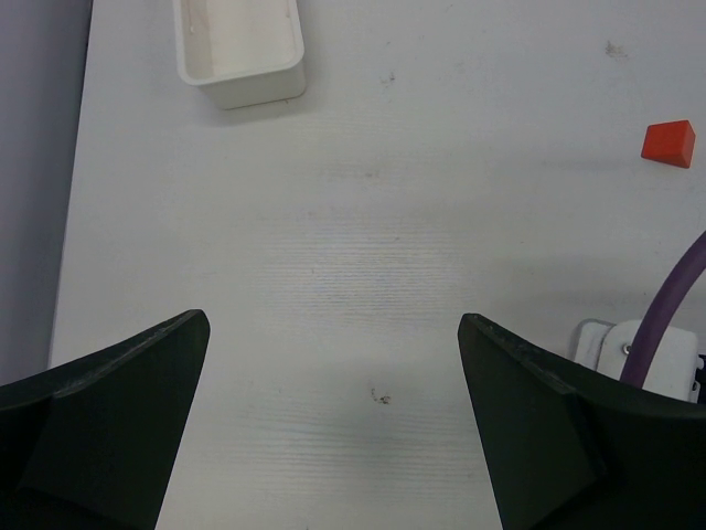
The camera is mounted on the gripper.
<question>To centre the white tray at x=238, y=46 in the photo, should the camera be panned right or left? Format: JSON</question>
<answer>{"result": "left"}</answer>
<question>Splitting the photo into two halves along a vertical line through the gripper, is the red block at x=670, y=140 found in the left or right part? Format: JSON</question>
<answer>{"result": "right"}</answer>
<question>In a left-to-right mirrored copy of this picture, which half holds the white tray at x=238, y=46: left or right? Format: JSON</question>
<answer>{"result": "right"}</answer>
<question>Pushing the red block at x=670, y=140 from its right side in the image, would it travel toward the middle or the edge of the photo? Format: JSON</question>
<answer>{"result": "the middle"}</answer>
